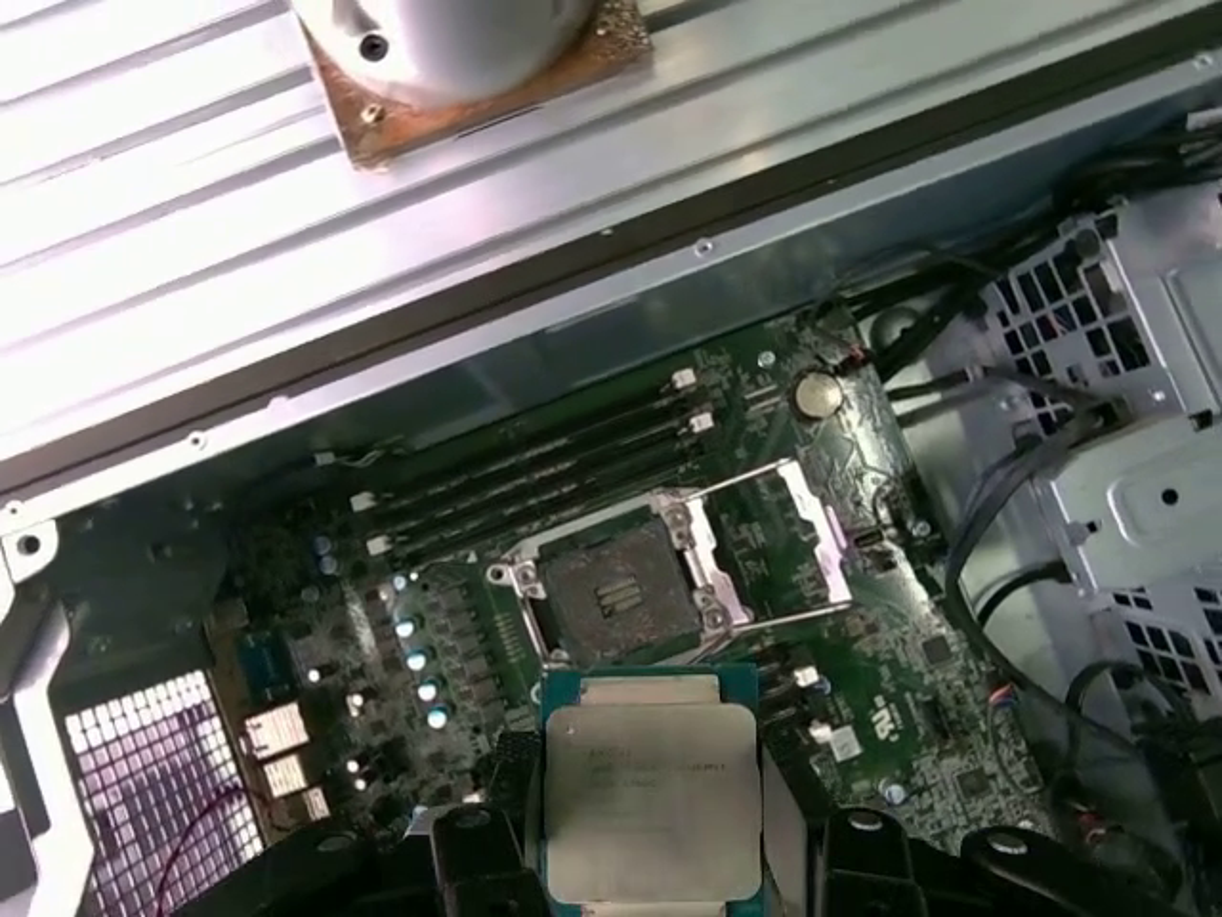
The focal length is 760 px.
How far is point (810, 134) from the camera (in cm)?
36.5
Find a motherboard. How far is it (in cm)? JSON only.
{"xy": [715, 505], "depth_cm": 33.6}
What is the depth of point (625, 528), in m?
0.333
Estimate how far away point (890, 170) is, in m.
0.191
